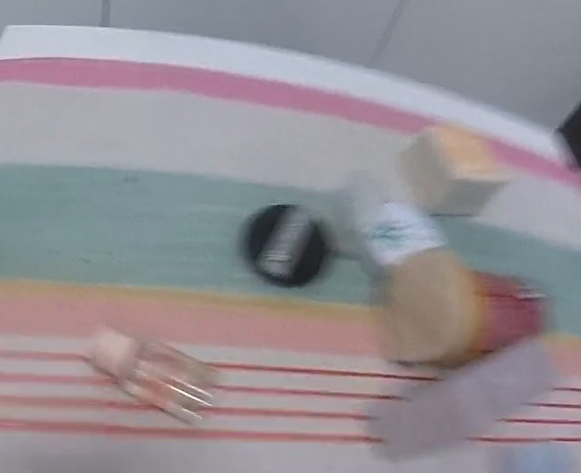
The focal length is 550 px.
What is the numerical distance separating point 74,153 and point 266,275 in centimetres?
14.4

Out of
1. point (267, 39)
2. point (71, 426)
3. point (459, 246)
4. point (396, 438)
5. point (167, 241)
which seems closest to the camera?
point (71, 426)

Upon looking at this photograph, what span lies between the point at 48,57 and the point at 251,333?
0.865ft

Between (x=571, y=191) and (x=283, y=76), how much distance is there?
0.295 meters

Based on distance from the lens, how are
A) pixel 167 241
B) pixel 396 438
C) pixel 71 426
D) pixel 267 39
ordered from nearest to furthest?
1. pixel 71 426
2. pixel 396 438
3. pixel 167 241
4. pixel 267 39

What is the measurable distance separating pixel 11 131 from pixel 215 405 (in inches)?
8.73

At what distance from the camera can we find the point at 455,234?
1.289 ft

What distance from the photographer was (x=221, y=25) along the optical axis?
2.944ft

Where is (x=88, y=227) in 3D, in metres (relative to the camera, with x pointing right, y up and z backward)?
(-0.113, 0.008, -0.298)

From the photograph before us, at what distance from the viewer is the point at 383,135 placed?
432mm

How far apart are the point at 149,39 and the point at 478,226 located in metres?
0.292

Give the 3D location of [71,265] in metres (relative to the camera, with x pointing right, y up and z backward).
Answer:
(-0.117, -0.013, -0.281)

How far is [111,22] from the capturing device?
868 millimetres

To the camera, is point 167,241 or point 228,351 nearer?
point 228,351

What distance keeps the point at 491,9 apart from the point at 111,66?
2.423 ft

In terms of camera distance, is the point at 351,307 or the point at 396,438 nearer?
the point at 396,438

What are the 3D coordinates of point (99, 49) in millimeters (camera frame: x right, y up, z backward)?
(-139, 152, -398)

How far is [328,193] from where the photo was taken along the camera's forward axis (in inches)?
14.63

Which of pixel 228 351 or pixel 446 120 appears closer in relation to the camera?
pixel 228 351

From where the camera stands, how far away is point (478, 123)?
49.8 centimetres

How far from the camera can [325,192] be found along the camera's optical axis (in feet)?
1.217

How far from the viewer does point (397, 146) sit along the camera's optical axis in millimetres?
430

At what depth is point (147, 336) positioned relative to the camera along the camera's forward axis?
0.270m
